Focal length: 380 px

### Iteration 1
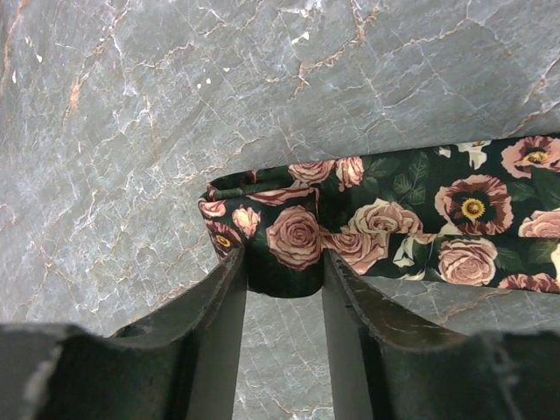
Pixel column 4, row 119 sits 34.6cm from the camera.
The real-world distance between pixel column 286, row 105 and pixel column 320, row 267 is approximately 7.8cm.
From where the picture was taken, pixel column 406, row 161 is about 13.5cm away.
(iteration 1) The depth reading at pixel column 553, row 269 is 11.8cm.
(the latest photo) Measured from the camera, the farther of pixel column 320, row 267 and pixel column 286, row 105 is pixel column 286, row 105.

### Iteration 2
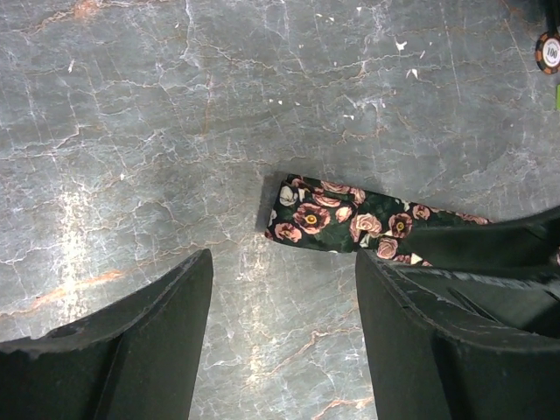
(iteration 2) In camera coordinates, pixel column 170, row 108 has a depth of 25.3cm.

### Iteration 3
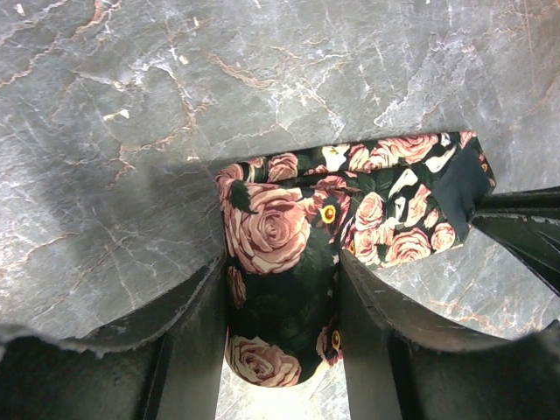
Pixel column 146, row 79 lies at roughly 14.4cm from the camera.
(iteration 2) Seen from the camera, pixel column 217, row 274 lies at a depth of 27.3cm.
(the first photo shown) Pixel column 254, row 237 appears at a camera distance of 13.7cm.
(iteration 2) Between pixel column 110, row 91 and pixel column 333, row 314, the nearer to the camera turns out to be pixel column 110, row 91.
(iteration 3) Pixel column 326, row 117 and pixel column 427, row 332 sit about 13.7cm from each other.
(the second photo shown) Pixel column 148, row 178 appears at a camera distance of 25.3cm.
